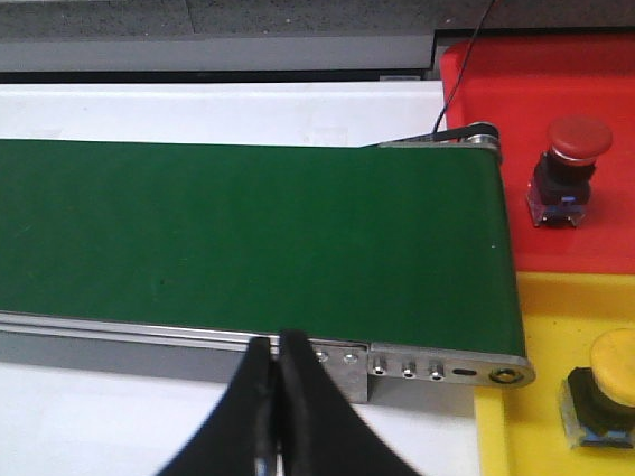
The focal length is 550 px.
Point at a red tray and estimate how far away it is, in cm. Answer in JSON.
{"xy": [547, 93], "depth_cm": 49.4}
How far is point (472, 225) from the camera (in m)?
0.33
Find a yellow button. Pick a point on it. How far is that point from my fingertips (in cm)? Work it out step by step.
Where the fingertips would meet: pixel (287, 377), depth ≈ 11.7 cm
Yellow button: pixel (617, 369), depth ≈ 25.5 cm
Forward = object depth - fingertip depth = 25.5 - 11.7 = 13.8 cm
Right of the fingertips ≈ 15.5 cm
Down from the fingertips ≈ 3.3 cm
Straight-line distance = sqrt(forward^2 + right^2 + down^2) = sqrt(13.8^2 + 15.5^2 + 3.3^2) = 21.0 cm
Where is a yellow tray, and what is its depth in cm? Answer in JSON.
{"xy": [547, 342], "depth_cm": 34.6}
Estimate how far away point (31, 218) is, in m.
0.37
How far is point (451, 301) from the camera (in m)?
0.29
